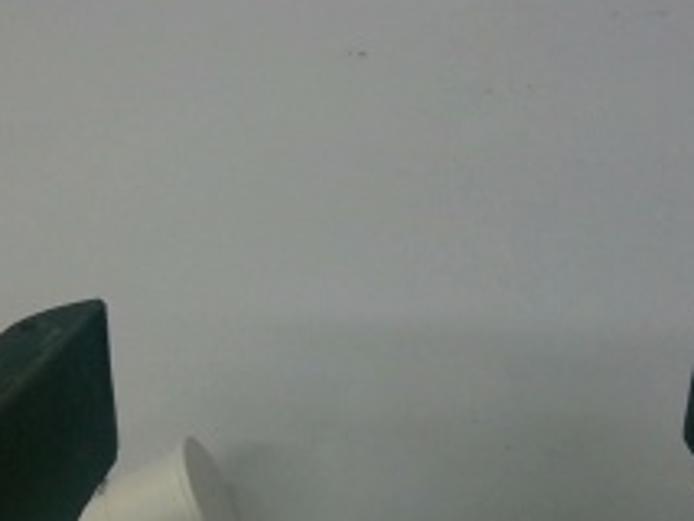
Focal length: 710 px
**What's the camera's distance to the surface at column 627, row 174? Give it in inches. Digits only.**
7.5

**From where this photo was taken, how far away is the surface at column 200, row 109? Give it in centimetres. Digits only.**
24.2

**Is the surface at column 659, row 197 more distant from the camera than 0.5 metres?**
no

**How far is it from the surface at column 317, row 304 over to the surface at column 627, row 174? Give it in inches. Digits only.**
3.5

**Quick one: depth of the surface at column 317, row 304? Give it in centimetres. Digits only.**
18.6

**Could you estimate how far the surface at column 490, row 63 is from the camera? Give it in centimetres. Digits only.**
22.7

